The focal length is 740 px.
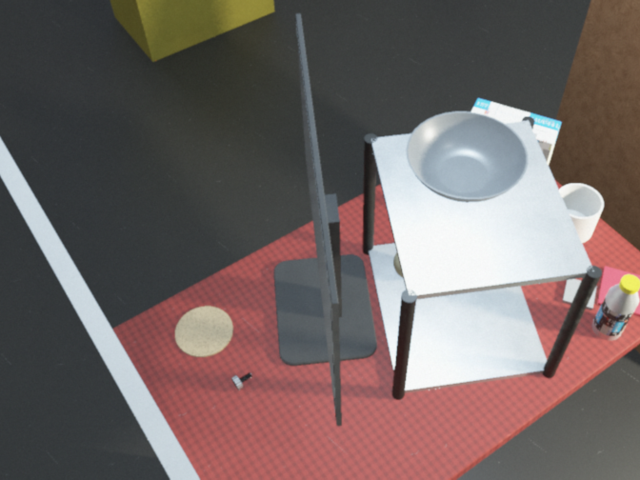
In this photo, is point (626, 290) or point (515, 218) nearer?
point (515, 218)

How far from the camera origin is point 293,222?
88.71 inches

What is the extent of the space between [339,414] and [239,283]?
40.1 cm

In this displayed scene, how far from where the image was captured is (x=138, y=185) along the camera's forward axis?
236.8 cm

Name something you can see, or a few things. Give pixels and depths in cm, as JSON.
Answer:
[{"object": "bowl", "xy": [467, 156], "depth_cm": 113.4}, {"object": "bottle", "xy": [617, 309], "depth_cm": 119.6}, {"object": "monitor", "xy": [304, 280], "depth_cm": 135.9}, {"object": "coaster", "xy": [204, 331], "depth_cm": 130.7}]

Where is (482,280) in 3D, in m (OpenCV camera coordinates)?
(0.221, 0.055, 0.998)

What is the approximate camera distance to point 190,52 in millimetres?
2765

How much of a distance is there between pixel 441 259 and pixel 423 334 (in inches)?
11.41

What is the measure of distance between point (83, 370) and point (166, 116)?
97.1 centimetres

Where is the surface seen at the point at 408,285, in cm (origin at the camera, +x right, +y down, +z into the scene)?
(12.0, 6.1, 99.8)

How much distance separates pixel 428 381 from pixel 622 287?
13.76 inches

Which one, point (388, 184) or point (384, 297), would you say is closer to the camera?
point (388, 184)

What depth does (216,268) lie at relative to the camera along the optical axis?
2159 millimetres

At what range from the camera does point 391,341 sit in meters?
1.271

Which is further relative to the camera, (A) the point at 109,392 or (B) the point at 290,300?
(A) the point at 109,392

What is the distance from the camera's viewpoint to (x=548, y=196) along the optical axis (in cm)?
108.5

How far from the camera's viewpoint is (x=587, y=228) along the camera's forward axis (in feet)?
4.471

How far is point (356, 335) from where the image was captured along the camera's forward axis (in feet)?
4.212
